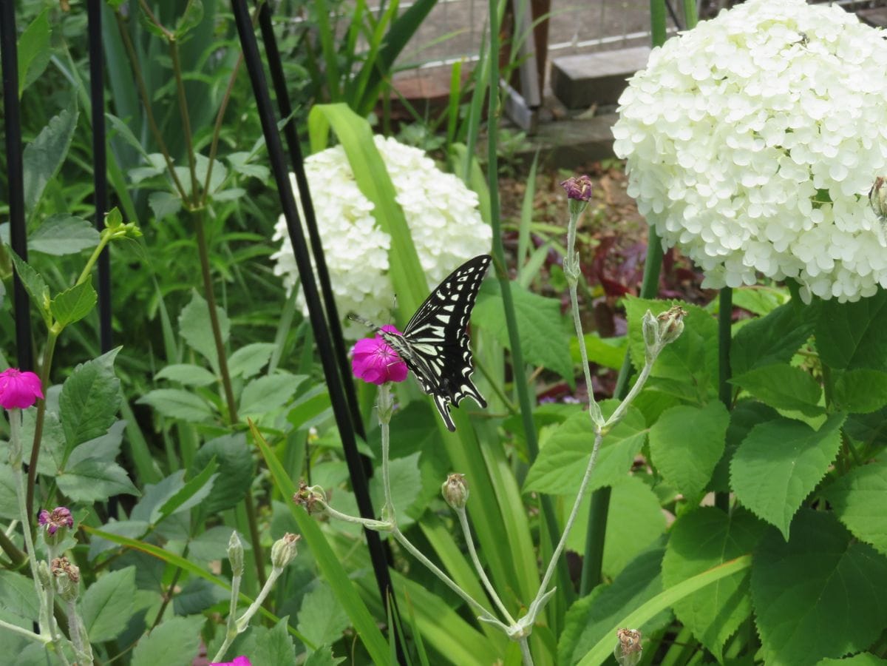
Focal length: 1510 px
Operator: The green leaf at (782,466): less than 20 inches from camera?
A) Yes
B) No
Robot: B
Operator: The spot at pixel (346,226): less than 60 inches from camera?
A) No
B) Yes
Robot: B
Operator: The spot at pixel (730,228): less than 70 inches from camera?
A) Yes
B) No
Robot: A
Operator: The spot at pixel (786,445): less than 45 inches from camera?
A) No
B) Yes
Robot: B
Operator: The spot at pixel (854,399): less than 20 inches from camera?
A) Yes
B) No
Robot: B
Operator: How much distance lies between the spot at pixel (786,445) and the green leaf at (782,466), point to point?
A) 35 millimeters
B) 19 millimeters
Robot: B
